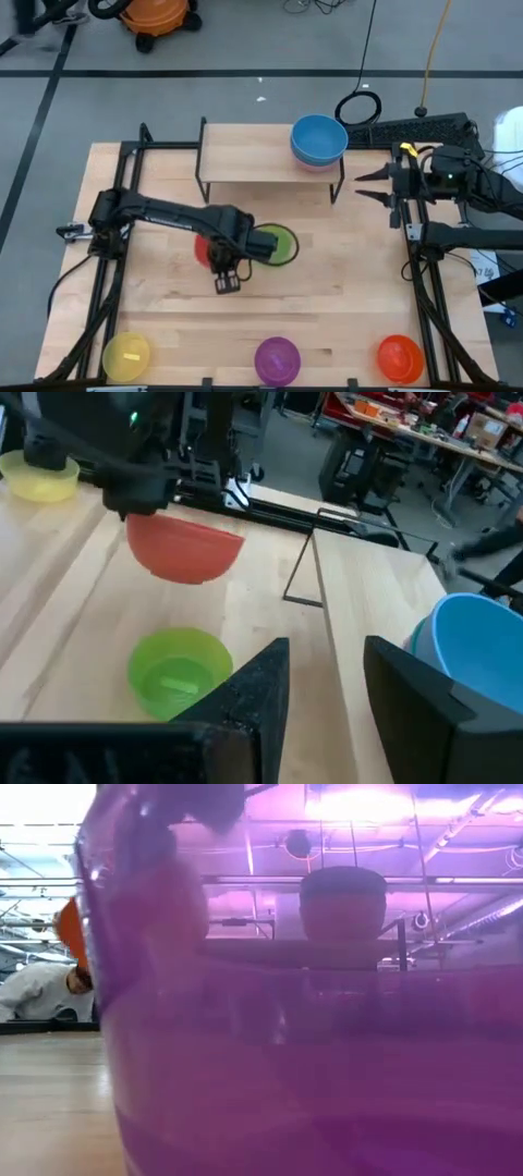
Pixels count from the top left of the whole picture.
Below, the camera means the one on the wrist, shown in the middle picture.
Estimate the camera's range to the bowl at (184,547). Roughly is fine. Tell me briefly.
Estimated at 15 inches.

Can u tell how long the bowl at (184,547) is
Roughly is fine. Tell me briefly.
5 inches or so.

